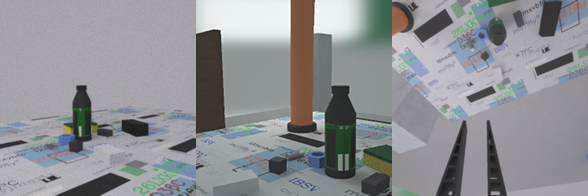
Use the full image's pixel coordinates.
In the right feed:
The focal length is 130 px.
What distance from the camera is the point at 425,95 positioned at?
26.24 inches

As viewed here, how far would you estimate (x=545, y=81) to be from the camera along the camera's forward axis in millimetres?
626

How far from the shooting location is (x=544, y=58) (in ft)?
1.81

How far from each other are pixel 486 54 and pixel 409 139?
115.7 cm

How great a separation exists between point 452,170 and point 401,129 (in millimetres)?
1275

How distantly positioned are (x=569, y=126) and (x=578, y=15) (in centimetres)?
205.2

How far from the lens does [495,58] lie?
547 millimetres

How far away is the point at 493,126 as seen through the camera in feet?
6.94

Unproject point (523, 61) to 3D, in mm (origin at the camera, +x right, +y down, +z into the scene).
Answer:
(139, -151, 559)

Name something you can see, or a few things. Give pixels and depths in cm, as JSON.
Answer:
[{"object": "block", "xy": [484, 56], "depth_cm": 51.7}, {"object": "bottle", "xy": [497, 31], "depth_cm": 36.0}, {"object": "USB stick", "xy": [470, 44], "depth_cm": 50.3}, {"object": "nut", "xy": [483, 30], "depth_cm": 46.1}]

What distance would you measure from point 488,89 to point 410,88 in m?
1.06

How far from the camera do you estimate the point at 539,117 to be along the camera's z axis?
2.00 m

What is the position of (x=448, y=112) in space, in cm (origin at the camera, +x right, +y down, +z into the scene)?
(-23.2, 8.4, 75.2)

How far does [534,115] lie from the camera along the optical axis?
1.96 meters

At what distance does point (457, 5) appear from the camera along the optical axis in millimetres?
428
